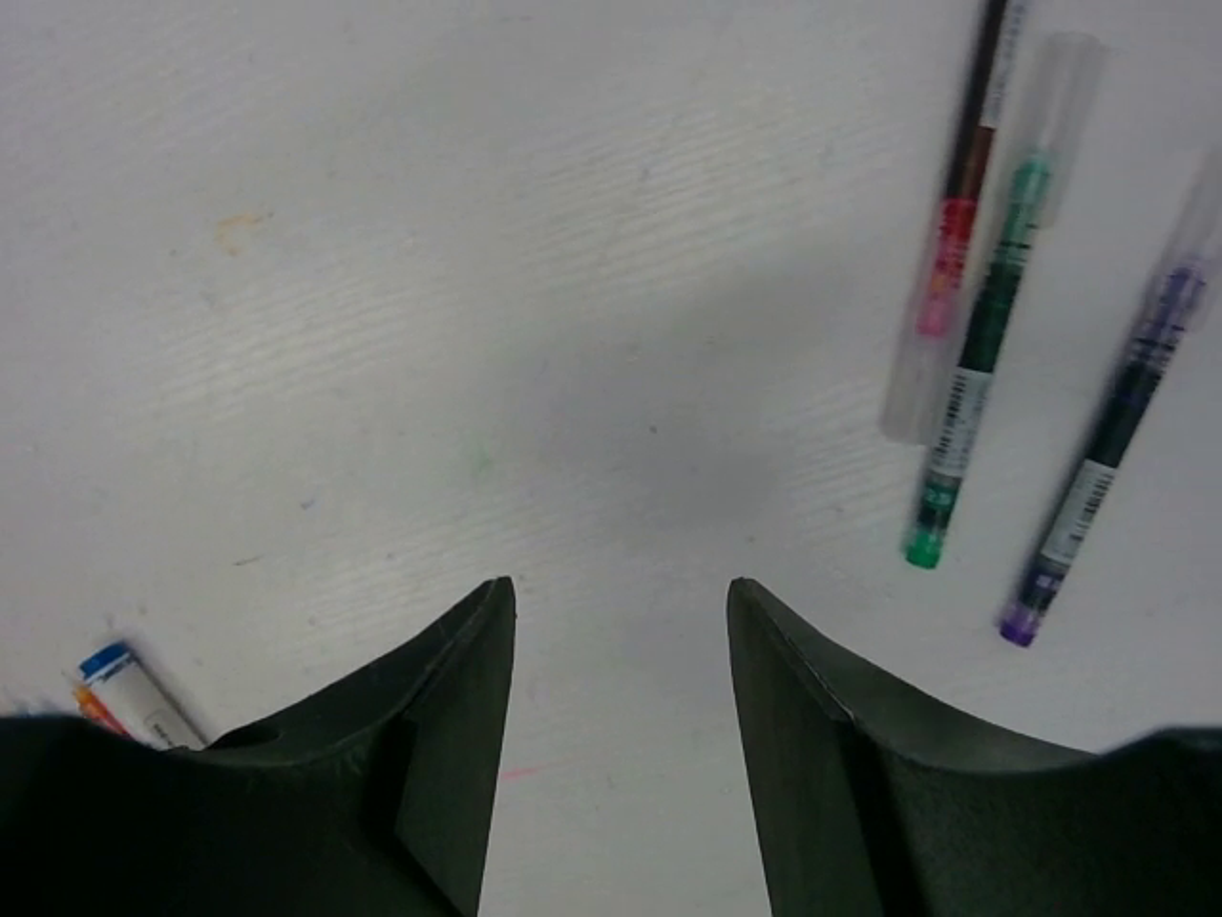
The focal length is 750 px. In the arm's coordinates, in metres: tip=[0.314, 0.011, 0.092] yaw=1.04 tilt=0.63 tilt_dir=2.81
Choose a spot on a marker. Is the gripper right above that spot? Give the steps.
Marker: pixel (1180, 291)
Spot straight below the gripper: (660, 460)
Gap right in the picture ≈ 0.138 m
Gap up in the picture ≈ 0.052 m
Picture right, in the arm's axes = (cos(yaw), sin(yaw)) = (cos(1.04), sin(1.04)) = (0.506, 0.862)
Picture up, in the arm's axes = (-sin(yaw), cos(yaw)) = (-0.862, 0.506)
Move = gap right · picture right + gap up · picture up = 0.138 · (0.506, 0.862) + 0.052 · (-0.862, 0.506) = (0.025, 0.145) m
Target = tip + move = (0.314, 0.011) + (0.025, 0.145) = (0.339, 0.156) m
Distance to move = √(0.025² + 0.145²) = 0.147 m
Lined up (within 0.02 m)? 0.147 ≥ 0.02, so no
